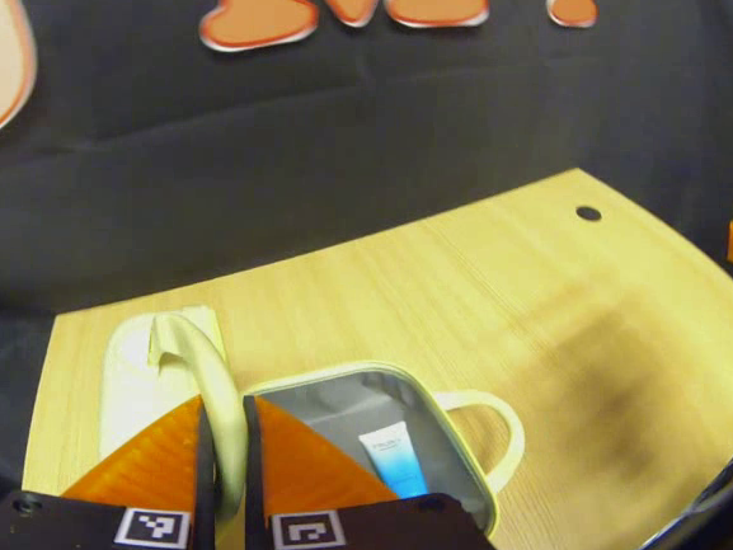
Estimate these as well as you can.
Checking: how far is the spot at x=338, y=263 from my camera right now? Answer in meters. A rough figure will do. Its depth is about 0.63 meters.
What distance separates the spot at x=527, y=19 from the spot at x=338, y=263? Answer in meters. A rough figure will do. About 0.53 meters.
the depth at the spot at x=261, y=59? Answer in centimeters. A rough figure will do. It's 36 centimeters away.
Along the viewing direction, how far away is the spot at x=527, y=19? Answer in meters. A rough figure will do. Approximately 0.47 meters.
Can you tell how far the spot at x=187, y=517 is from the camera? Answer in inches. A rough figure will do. The depth is 3 inches.
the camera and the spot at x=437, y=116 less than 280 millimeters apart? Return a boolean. False
